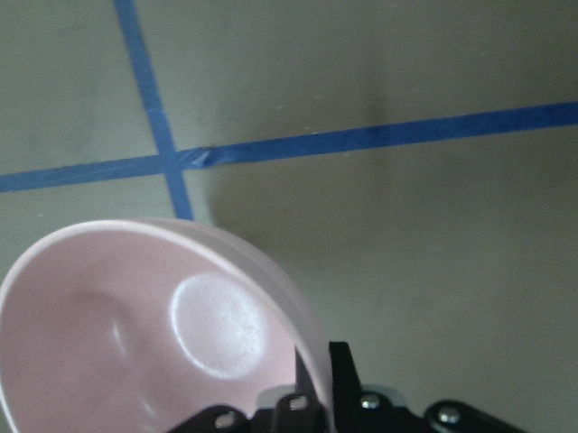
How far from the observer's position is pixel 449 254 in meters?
0.205

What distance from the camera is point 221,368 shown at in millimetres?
208

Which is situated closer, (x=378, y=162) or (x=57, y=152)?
(x=378, y=162)

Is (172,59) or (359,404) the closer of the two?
(359,404)

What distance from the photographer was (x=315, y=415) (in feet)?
0.355

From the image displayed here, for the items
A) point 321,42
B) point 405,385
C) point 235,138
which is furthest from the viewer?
point 405,385

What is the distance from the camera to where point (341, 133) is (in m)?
0.192

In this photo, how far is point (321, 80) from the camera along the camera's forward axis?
0.185 metres

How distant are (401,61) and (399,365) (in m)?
0.159

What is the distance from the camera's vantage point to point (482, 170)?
0.618ft

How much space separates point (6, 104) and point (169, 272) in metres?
0.122

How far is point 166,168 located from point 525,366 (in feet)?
0.701

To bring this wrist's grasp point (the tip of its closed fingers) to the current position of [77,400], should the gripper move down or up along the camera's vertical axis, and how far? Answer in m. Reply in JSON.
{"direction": "down", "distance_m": 0.022}

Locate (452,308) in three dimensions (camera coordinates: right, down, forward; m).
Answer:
(0.083, 0.047, 0.215)

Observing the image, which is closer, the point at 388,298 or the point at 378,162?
the point at 378,162

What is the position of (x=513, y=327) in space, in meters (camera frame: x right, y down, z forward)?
(0.114, 0.056, 0.214)

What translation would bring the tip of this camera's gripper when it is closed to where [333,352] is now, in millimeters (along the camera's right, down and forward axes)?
(3, -11, -14)

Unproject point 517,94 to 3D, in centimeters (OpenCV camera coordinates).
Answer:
(9.5, -5.2, 17.5)

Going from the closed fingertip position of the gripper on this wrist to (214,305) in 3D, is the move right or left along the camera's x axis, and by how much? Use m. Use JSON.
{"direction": "left", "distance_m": 0.049}

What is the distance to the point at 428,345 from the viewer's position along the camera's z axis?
0.225 m

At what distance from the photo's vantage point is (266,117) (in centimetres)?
19.4

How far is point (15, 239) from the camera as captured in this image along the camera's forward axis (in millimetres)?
241

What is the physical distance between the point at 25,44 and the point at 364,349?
0.758 ft

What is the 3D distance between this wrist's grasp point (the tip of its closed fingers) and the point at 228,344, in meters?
0.062

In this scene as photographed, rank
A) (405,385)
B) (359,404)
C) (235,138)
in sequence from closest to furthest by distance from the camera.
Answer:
(359,404) < (235,138) < (405,385)

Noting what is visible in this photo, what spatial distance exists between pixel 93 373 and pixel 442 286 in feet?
0.558
